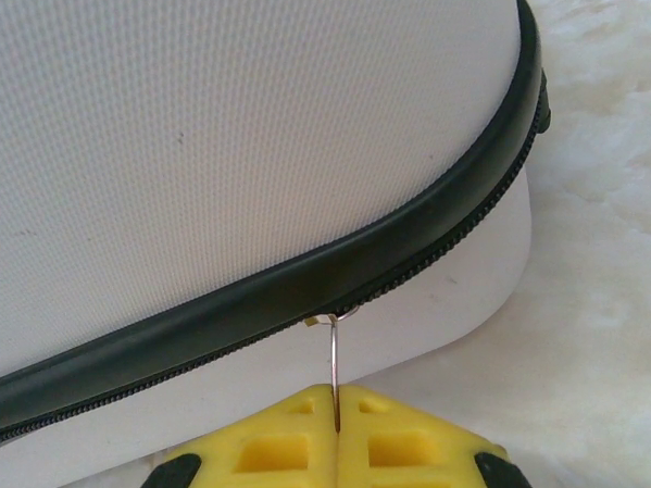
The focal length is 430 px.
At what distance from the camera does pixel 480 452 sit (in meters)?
0.063

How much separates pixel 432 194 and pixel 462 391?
0.110 meters

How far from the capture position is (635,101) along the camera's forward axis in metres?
0.192

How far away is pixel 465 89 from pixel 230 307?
2.53 inches

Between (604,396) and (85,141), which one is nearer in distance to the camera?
(85,141)

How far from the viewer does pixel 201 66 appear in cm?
6.7

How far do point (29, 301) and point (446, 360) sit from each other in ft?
0.475

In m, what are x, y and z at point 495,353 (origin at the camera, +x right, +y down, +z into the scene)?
(0.067, 0.043, 0.166)

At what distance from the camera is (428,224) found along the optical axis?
8.5cm

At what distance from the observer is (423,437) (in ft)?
0.228

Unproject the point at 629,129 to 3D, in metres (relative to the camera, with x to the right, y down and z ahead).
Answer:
(0.135, -0.051, 0.186)

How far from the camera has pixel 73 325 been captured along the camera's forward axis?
0.093 metres

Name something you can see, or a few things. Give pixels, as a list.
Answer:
- black zipper band (310, 286)

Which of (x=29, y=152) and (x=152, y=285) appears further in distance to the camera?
(x=152, y=285)

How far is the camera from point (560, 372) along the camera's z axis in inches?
5.95

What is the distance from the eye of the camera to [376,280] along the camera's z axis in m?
0.090

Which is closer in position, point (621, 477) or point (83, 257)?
point (83, 257)
